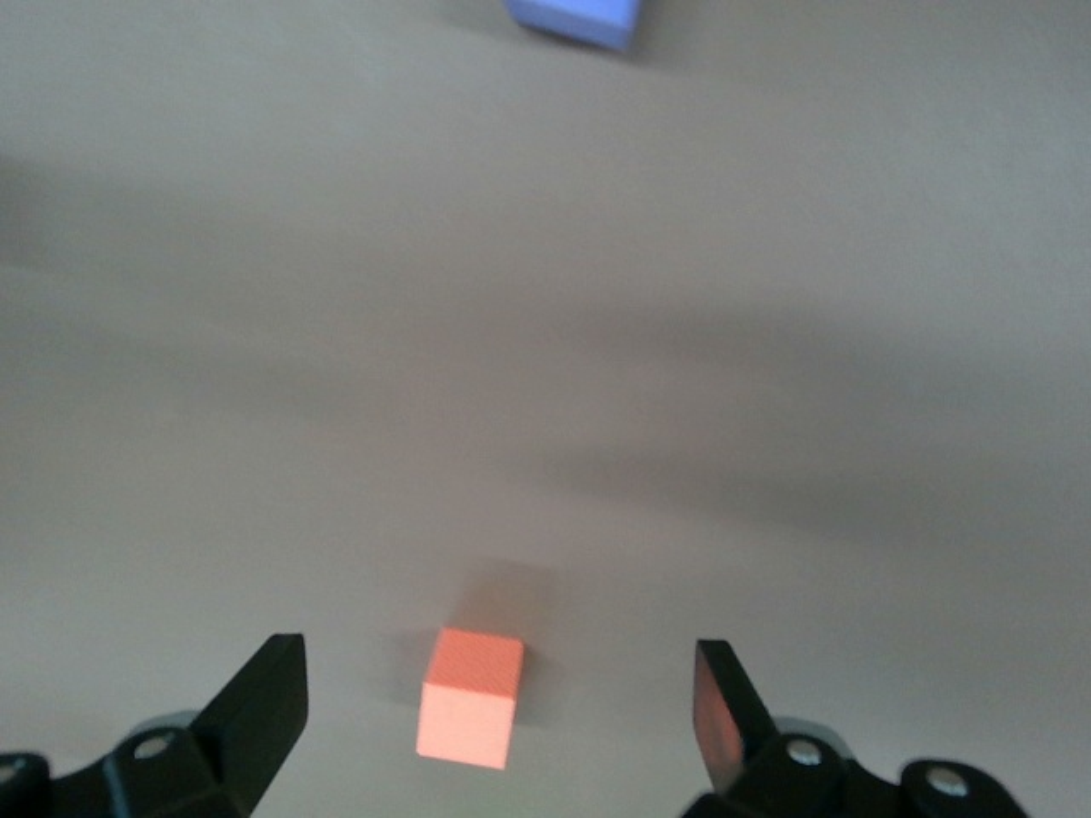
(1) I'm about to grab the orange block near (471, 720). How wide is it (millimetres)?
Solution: 63 millimetres
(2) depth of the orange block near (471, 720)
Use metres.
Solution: 0.44 metres
